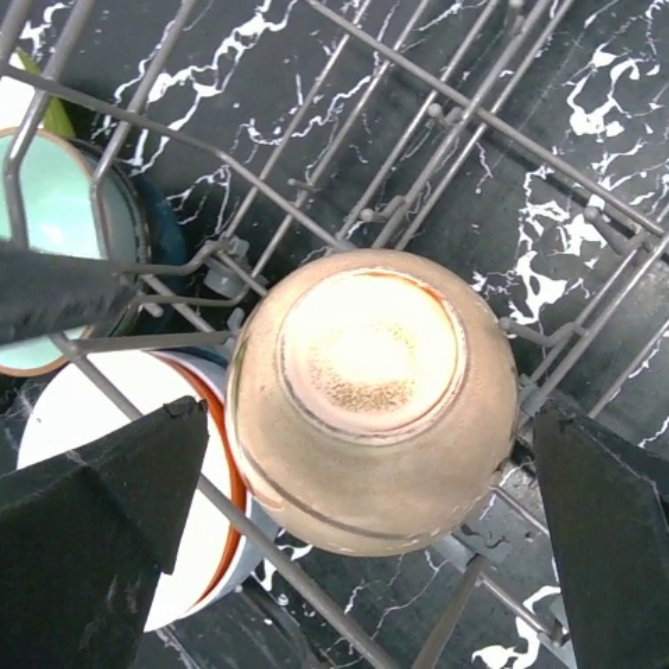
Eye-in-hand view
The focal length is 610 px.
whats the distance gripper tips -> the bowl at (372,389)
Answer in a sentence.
Measured at the fingertips, my distance to the bowl at (372,389) is 3.8 cm.
